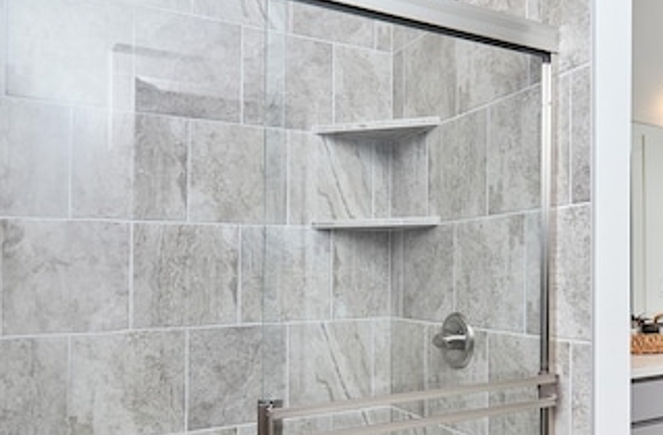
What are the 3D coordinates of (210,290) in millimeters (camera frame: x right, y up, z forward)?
(-317, -201, 1677)

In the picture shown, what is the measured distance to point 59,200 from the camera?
57.8 inches

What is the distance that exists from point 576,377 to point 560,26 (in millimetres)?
872

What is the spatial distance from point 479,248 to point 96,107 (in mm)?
959

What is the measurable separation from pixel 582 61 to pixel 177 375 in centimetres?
131

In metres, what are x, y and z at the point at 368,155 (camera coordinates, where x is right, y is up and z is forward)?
(0.09, 0.13, 1.34)

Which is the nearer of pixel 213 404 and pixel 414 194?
pixel 414 194

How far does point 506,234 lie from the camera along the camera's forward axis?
147 centimetres

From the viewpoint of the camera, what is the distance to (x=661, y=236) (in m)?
2.92

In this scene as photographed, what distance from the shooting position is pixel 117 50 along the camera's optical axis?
151 cm

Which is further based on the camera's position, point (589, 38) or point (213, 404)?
point (213, 404)

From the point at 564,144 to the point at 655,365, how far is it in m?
1.22

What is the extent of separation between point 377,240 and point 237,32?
567 millimetres

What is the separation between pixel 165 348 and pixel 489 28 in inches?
45.7

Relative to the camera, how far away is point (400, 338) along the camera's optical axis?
136 cm

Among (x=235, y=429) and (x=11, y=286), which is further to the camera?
(x=235, y=429)

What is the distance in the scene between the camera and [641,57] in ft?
9.85

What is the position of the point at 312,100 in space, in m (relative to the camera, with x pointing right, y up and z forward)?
(-0.03, 0.24, 1.30)

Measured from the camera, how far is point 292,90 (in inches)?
51.5

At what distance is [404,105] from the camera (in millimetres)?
1372

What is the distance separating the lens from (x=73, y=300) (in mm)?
1504
